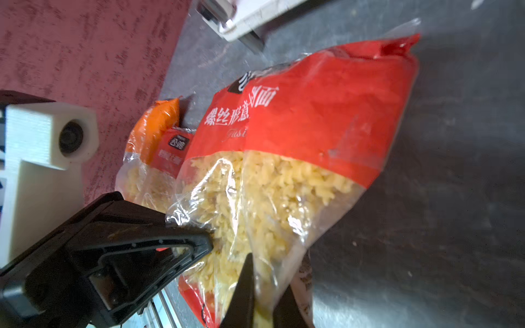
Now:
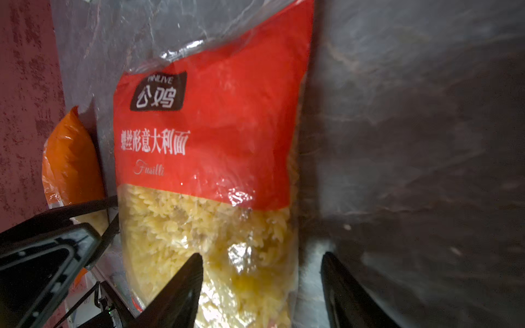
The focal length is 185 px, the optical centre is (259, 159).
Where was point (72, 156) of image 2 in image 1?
[164, 127]
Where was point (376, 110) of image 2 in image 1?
[390, 187]
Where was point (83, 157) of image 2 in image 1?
[169, 130]
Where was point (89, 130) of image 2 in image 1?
[178, 113]
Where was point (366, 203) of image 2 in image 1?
[370, 233]
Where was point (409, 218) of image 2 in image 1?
[390, 249]
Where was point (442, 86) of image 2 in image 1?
[425, 189]
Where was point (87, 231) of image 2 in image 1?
moved
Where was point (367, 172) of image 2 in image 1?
[375, 217]
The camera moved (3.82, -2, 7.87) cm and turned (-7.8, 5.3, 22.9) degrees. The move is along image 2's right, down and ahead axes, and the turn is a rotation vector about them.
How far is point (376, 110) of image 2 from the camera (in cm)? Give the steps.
In image 1: (390, 187)
Lens distortion: small
Without the rotation = (390, 187) rotated by (7.8, -5.3, -22.9) degrees = (363, 114)
Disparity in x = 363 - 376 = -13 px
Pixels from centre = 363 - 259 = 104 px
Depth = (focal length * move right - pixels from centre * move ahead) / disparity = (185 * 3.82 - 104 * 7.87) / (-13) = (706.7 - 818.48) / (-13) = -111.78 / (-13) = 8.6 cm
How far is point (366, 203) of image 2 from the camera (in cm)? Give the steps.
In image 1: (370, 233)
Lens distortion: small
Without the rotation = (370, 233) rotated by (7.8, -5.3, -22.9) degrees = (359, 162)
Disparity in y = 162 - 203 = -41 px
Pixels from centre = 162 - 159 = 3 px
Depth = (focal length * move down - pixels from centre * move ahead) / disparity = (185 * (-2) - 3 * 7.87) / (-41) = (-370 - 23.61) / (-41) = -393.61 / (-41) = 9.6 cm
